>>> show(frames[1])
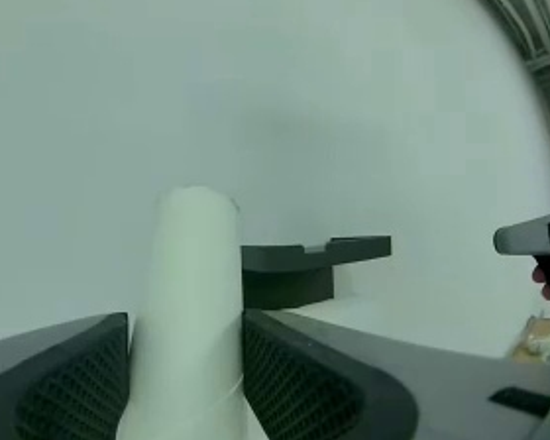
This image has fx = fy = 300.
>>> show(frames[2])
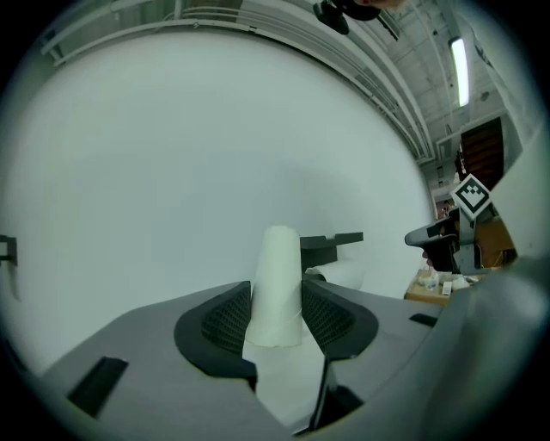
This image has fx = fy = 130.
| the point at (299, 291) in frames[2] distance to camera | 0.111 m |
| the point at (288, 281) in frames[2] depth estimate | 0.111 m |
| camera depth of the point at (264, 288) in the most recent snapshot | 0.109 m |
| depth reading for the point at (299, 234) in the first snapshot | 0.386 m |
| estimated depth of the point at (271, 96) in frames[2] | 0.374 m |
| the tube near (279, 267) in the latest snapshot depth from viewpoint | 0.115 m |
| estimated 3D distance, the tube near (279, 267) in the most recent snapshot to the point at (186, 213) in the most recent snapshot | 0.218 m |
